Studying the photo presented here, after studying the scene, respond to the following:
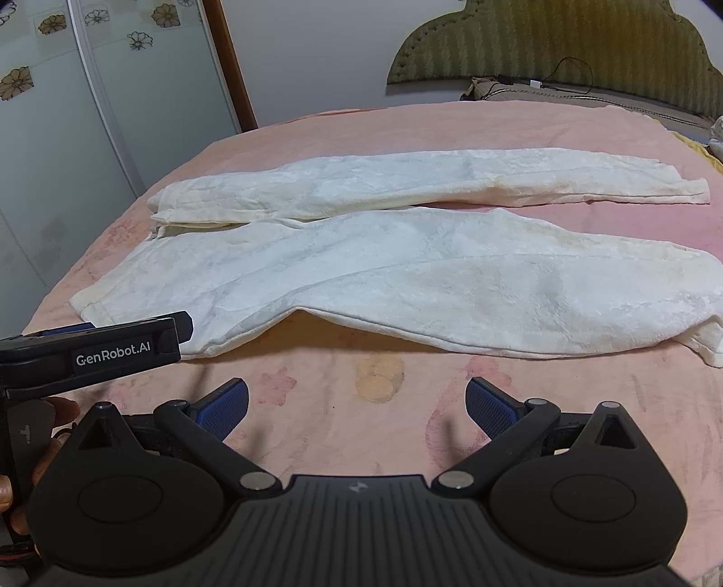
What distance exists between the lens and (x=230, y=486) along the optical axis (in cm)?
5.6

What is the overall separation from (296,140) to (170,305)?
0.50 meters

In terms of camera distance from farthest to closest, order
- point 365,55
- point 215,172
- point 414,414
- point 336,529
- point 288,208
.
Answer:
point 365,55 > point 215,172 > point 288,208 > point 414,414 > point 336,529

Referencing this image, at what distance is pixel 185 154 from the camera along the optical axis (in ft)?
4.07

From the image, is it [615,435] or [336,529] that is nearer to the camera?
[336,529]

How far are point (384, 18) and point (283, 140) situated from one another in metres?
1.09

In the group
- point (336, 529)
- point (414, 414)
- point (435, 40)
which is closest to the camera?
point (336, 529)

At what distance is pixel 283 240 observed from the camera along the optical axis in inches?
13.10

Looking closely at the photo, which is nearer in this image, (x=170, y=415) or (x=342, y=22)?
(x=170, y=415)

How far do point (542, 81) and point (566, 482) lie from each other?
5.486 feet

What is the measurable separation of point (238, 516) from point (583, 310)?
0.806 feet

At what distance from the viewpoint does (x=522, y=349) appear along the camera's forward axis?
21.1cm

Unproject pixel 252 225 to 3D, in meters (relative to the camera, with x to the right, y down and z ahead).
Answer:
(-0.126, -0.093, 0.375)

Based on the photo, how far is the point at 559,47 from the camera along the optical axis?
3.172ft

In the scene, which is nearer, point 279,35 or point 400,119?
point 400,119

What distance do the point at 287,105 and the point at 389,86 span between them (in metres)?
0.56

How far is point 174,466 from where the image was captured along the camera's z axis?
55mm

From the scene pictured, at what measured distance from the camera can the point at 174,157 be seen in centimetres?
118.1

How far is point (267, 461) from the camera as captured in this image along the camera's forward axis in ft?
0.62

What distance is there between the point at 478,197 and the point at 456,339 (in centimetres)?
19.8

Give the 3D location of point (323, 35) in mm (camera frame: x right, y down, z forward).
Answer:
(-177, -1301, 1253)

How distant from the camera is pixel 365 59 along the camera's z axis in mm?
1308

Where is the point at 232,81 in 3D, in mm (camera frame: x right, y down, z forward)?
(-683, -1196, 1435)
